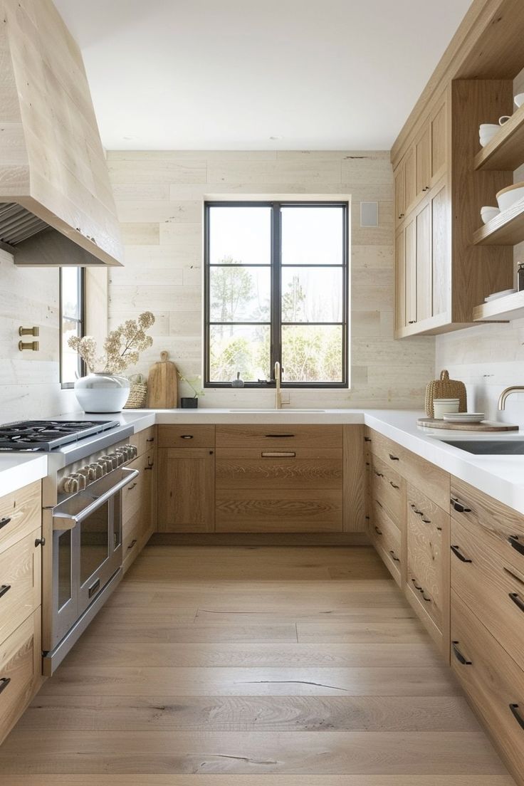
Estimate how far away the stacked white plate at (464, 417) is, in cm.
282.9
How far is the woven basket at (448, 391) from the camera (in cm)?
316.4
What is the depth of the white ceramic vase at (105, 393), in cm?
347.1
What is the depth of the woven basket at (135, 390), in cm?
419.1
